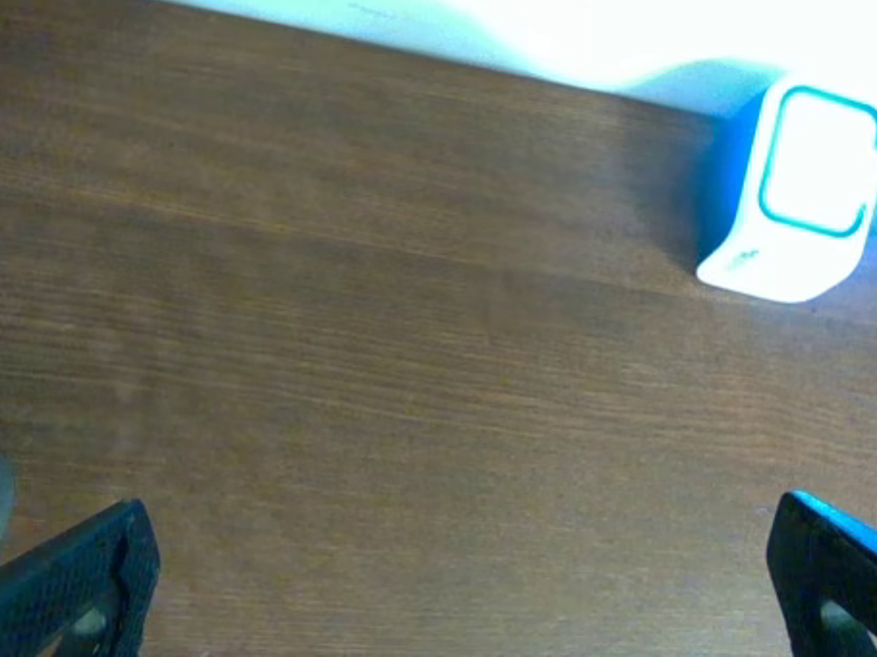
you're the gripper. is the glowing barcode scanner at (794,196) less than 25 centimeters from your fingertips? No
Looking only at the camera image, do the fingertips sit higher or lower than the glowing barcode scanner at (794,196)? Lower
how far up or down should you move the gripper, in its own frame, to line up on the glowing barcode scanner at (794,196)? Down by 3.3 centimeters
